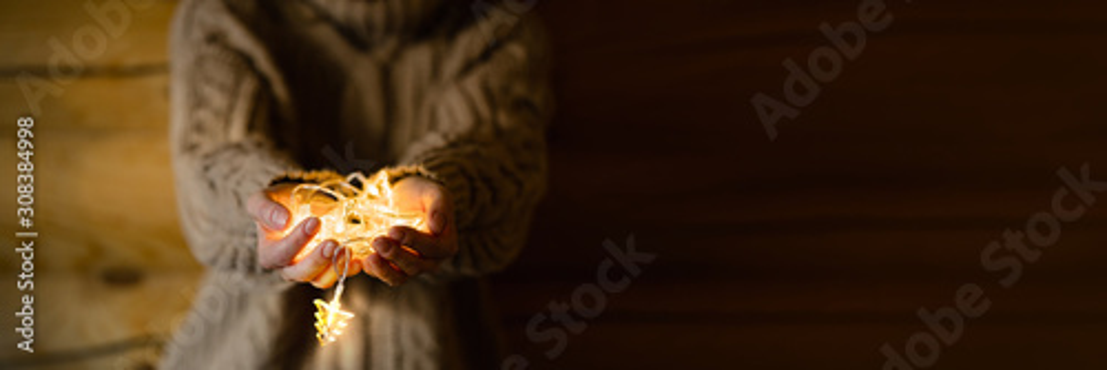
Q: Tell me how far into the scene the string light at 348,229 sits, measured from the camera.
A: 6.0 feet
